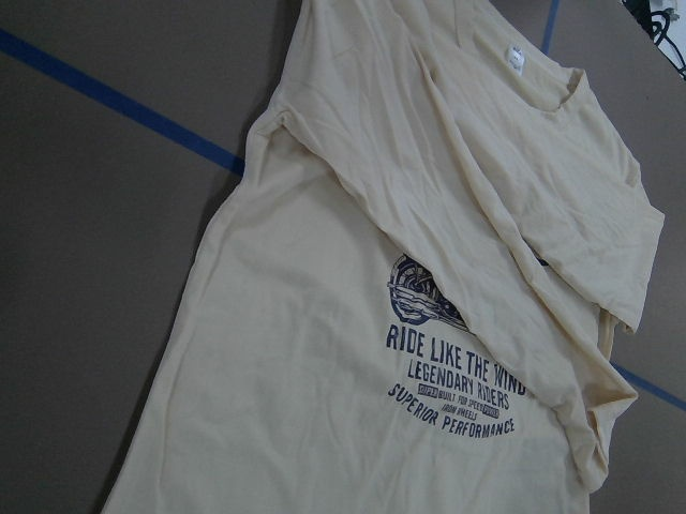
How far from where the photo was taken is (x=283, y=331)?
0.974 ft

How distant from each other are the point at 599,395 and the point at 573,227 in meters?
0.158

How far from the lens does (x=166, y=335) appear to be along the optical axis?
262 mm

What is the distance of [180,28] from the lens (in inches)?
10.90

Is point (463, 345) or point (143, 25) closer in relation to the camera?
point (143, 25)

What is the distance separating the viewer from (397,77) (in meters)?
0.359

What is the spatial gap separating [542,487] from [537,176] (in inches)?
10.59

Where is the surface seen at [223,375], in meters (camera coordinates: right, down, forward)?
(-0.066, 0.064, 0.275)

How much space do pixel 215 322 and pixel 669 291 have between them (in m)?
0.539

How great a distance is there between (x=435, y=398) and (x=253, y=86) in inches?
9.53

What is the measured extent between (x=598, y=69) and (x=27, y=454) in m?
0.584

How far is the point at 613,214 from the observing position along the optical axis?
503mm

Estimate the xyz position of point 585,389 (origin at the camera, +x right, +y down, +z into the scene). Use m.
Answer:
(0.223, 0.119, 0.459)

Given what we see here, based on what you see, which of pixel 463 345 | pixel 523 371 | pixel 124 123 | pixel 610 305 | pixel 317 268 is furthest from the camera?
pixel 610 305

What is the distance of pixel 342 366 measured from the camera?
12.50 inches

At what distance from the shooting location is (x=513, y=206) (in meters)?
0.418

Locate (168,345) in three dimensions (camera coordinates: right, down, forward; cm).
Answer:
(-9.1, 4.5, 26.0)

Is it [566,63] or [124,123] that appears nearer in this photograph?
[124,123]

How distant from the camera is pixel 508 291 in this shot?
0.412m

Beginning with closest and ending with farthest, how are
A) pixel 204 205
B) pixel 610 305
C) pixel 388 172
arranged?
1. pixel 204 205
2. pixel 388 172
3. pixel 610 305

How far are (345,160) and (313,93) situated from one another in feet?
0.150

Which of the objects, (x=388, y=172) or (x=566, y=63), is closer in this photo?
(x=388, y=172)

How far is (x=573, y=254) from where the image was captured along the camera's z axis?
0.460 m
